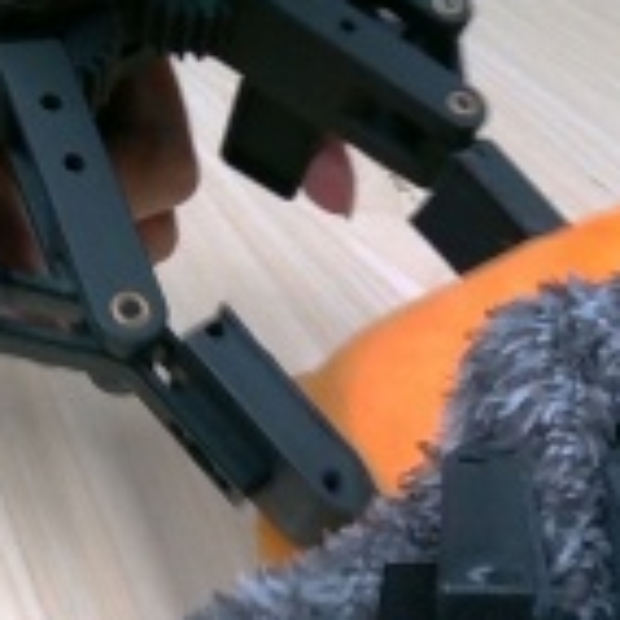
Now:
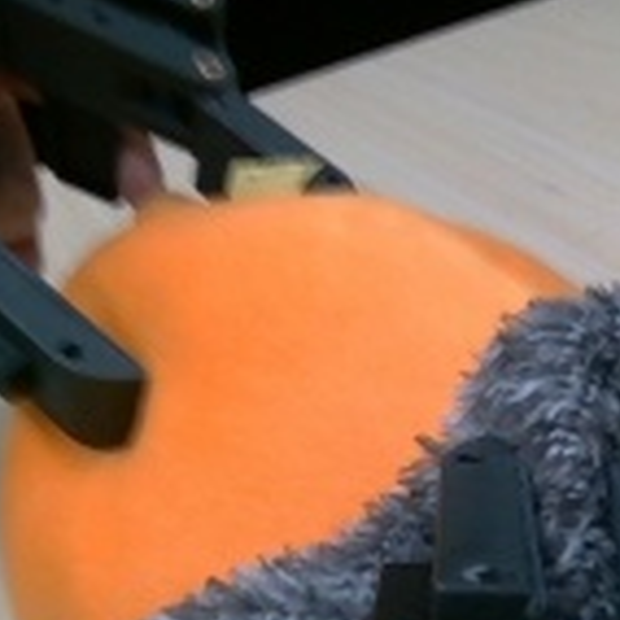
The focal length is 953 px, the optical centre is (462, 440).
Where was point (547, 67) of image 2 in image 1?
[599, 55]
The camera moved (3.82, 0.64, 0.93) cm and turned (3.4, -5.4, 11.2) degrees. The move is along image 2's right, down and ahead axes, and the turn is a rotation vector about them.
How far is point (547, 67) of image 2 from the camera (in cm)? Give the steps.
In image 1: (599, 55)
Lens distortion: small
Without the rotation = (599, 55) rotated by (-3.4, 5.4, -11.2) degrees = (615, 86)
Parallax in x = 615 - 547 = 68 px
Pixels from centre = 615 - 462 = 153 px
Depth = (focal length × move right - pixels from centre × move ahead) / parallax = (953 × 3.82 - 153 × 0.93) / 68 = (3640.46 - 142.29) / 68 = 3498.17 / 68 = 51.4 cm
